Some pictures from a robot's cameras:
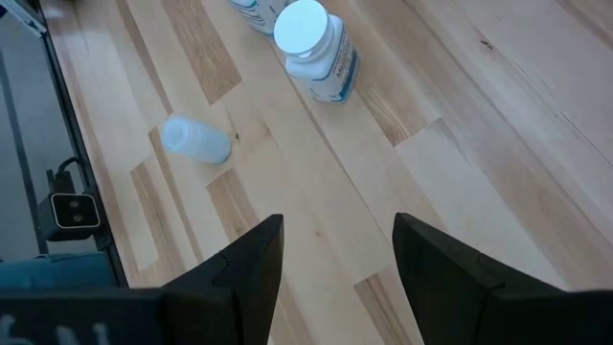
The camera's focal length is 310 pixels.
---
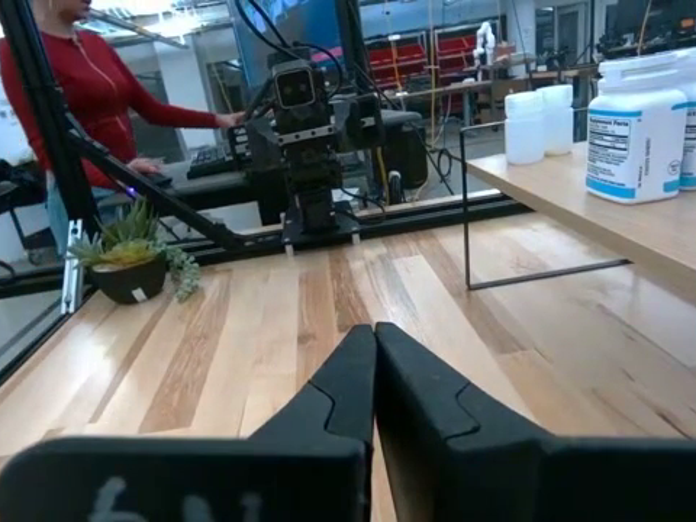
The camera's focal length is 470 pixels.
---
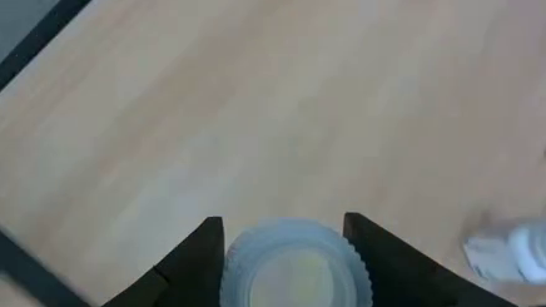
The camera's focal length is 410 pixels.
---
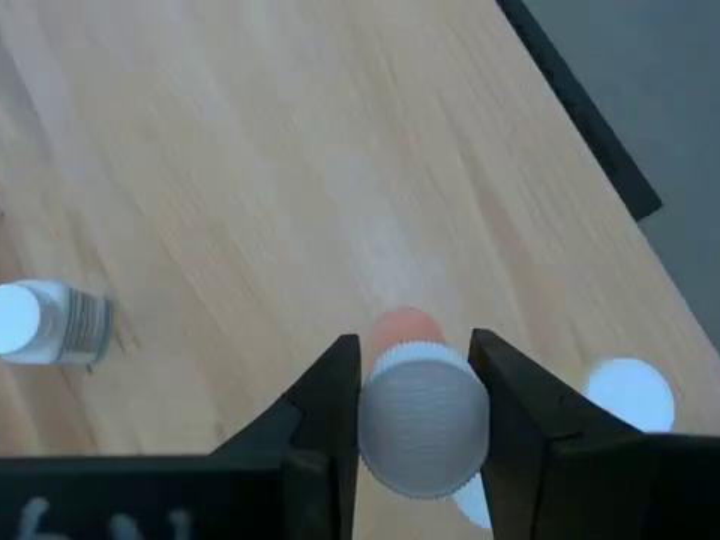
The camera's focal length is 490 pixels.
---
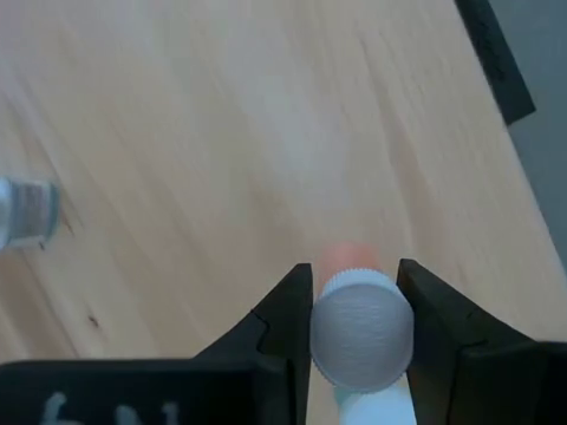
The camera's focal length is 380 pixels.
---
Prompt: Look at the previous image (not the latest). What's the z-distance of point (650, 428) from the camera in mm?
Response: Roughly 135 millimeters

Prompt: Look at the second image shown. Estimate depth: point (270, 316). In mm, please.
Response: Roughly 556 millimeters

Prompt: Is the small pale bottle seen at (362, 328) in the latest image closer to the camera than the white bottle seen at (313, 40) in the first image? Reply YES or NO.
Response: YES

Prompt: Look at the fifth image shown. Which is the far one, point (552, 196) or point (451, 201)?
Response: Point (552, 196)

